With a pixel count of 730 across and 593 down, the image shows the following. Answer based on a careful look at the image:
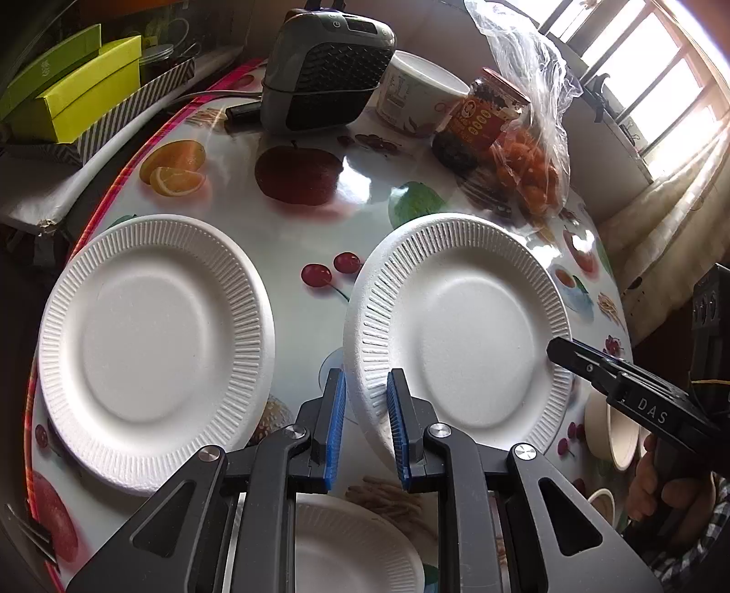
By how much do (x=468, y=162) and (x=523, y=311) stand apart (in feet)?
0.698

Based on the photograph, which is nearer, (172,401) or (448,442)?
(448,442)

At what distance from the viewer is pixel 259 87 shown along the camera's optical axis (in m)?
0.255

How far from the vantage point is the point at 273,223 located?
19.3cm

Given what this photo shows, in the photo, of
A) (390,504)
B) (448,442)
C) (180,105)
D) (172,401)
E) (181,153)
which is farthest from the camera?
(180,105)

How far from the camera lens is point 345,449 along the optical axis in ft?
0.499

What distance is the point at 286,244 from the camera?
0.625ft

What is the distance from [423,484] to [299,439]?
0.124ft

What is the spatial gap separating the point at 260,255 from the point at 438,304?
121mm

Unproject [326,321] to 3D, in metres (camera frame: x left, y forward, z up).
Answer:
(0.023, 0.179, -0.010)

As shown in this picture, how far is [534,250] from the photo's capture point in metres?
0.302

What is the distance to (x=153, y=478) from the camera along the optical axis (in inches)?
3.76

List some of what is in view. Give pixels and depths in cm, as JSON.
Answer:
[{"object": "grey fan heater", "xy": [329, 69], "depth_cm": 16.6}, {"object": "white cup", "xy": [420, 91], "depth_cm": 24.5}, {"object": "white paper plate", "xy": [475, 329], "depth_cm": 16.3}]

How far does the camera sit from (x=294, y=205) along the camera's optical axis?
8.09 inches

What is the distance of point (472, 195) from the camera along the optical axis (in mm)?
295

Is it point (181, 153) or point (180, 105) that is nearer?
point (181, 153)

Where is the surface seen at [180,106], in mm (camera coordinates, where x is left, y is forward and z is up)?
(221, 219, 242)

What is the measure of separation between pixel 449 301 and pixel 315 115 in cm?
20.5
